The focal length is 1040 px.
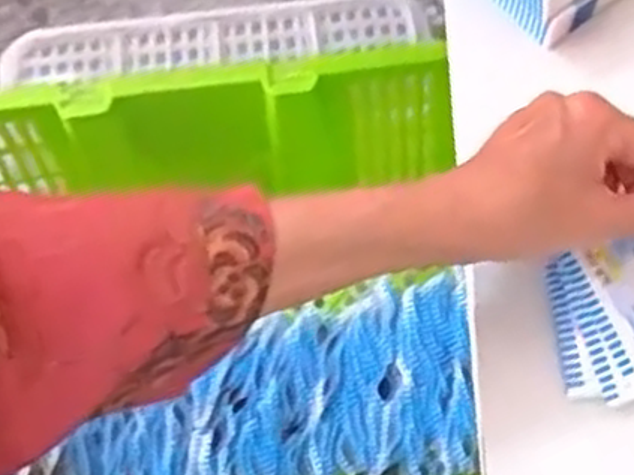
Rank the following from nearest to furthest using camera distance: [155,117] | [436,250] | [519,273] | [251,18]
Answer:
[436,250] → [519,273] → [155,117] → [251,18]

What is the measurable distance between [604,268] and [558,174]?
0.200ft

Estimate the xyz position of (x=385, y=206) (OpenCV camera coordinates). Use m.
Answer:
(0.028, -0.013, 0.423)

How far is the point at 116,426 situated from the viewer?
2.471ft

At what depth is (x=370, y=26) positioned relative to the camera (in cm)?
102.4

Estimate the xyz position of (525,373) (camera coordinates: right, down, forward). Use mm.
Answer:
(95, 63, 467)

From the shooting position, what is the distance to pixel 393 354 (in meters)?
0.753

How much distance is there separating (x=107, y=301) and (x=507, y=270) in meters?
0.191

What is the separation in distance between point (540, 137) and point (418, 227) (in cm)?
6.7

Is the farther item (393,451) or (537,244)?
(393,451)

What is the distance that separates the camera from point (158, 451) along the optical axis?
742 mm

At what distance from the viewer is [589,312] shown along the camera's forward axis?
0.462 metres

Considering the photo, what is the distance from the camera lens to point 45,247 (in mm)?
384

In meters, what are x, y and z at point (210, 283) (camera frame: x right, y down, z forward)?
(-0.040, 0.018, 0.400)

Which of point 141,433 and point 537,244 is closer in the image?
point 537,244

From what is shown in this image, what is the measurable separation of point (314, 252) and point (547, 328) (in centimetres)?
12.6

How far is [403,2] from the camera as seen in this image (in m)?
1.013

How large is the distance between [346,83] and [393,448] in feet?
0.901

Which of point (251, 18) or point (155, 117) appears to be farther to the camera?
point (251, 18)

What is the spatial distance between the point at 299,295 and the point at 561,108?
139 mm

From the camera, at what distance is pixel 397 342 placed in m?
0.755

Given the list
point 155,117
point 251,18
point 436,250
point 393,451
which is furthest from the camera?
point 251,18

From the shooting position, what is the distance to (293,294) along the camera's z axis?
1.391ft
